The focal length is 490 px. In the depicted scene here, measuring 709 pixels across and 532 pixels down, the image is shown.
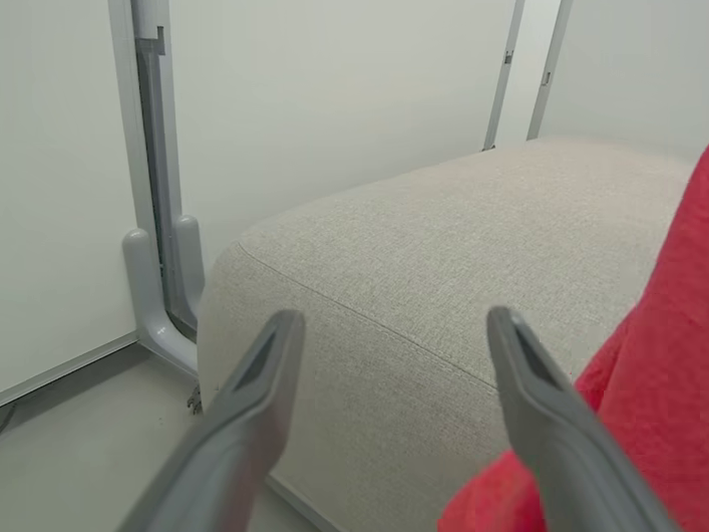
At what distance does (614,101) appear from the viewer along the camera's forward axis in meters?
1.184

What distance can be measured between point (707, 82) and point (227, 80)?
103.0 centimetres

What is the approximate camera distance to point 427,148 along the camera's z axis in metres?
1.220

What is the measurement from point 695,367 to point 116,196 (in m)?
0.690

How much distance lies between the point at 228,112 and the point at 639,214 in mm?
589

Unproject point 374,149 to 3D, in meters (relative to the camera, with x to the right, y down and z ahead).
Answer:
(0.047, -0.250, 1.058)

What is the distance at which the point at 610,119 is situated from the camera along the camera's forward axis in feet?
3.946

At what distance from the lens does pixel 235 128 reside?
0.776 meters

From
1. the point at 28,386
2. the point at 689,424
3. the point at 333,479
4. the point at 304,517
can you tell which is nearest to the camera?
the point at 689,424

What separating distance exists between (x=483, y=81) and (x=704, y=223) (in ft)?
4.192

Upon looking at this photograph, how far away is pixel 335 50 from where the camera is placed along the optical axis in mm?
868

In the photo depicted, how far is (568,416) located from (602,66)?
137.1 cm

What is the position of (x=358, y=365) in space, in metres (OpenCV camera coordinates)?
(0.004, 0.079, 0.382)

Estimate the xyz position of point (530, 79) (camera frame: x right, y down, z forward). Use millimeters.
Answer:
(497, -524, 1337)

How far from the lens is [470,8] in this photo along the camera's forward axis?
1.126 meters

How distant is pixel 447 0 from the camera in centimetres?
105.3

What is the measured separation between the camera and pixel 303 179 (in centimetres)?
93.3

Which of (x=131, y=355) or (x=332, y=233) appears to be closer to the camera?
(x=332, y=233)

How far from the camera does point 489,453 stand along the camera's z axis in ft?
1.030

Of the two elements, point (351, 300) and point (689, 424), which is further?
point (351, 300)

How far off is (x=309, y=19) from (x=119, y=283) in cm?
49.8

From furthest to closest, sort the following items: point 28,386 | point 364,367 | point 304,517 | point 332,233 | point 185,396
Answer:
point 185,396 → point 28,386 → point 304,517 → point 332,233 → point 364,367

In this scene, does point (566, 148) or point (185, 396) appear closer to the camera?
point (185, 396)
